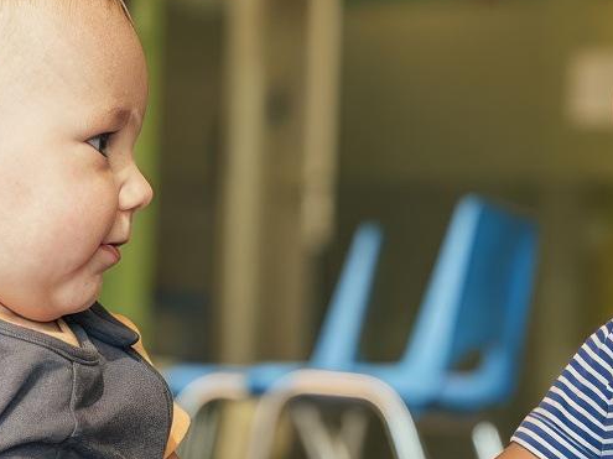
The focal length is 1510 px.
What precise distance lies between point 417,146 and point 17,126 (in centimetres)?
488

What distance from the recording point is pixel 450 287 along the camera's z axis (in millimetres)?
2810

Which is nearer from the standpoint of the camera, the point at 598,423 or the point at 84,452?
the point at 84,452

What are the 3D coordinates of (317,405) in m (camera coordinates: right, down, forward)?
(0.02, 0.36, 3.09)

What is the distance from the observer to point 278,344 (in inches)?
217

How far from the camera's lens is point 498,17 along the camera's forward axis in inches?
219

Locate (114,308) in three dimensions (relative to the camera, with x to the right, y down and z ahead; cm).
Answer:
(-50, 21, 406)

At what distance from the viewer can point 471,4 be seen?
5602mm

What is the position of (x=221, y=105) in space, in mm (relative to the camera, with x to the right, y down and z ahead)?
(-288, -421, 5219)

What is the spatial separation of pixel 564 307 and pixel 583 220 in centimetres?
32

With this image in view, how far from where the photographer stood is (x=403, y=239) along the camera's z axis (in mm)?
5552

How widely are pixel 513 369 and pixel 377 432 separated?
266 cm

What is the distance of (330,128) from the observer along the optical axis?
18.1 feet

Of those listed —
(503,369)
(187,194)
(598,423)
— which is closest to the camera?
(598,423)

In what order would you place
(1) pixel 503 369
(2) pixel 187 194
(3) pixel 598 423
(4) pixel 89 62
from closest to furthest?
(4) pixel 89 62
(3) pixel 598 423
(1) pixel 503 369
(2) pixel 187 194

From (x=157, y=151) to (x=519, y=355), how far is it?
81.3 inches

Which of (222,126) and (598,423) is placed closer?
(598,423)

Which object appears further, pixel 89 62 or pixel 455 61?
pixel 455 61

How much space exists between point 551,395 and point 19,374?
1.16ft

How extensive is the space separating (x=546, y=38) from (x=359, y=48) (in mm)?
707

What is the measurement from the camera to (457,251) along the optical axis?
111 inches

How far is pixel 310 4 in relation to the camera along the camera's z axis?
544 cm

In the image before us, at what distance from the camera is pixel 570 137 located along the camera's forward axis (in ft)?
17.8
